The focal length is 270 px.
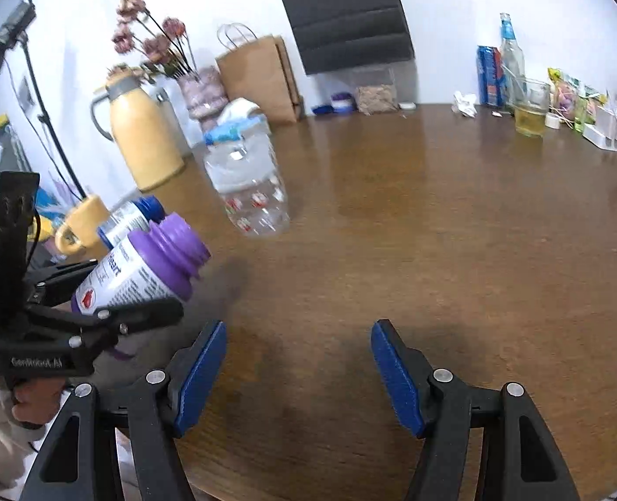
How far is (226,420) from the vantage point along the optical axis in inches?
5.39

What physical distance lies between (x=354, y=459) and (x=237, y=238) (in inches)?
9.49

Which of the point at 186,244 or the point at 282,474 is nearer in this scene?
the point at 282,474

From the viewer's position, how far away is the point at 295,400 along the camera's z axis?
0.461 ft

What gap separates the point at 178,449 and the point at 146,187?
632 millimetres

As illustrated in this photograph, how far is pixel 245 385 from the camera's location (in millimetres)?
155

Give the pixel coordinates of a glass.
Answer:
(531, 112)

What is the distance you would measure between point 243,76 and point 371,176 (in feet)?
1.874

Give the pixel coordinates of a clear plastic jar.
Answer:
(251, 182)

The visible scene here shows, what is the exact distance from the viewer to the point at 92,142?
1.033m

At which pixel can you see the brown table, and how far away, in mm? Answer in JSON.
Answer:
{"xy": [435, 226], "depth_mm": 225}

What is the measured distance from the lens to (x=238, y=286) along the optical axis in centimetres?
23.0

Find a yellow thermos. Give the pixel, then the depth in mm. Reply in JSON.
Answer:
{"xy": [142, 139], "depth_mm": 511}

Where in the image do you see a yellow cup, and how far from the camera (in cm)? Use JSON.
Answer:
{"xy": [85, 222], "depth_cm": 39.9}

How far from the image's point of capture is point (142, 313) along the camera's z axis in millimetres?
127

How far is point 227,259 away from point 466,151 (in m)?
0.356

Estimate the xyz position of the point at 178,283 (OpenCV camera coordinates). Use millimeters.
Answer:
(-78, 20, 148)

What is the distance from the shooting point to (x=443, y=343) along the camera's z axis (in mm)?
143

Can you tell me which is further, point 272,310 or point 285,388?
point 272,310

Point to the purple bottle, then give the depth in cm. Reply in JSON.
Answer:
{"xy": [146, 270], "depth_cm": 13.4}

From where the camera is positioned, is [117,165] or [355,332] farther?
[117,165]

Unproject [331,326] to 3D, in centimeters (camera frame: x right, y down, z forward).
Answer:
(1.5, 5.1, 17.6)

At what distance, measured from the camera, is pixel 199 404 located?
0.073 meters
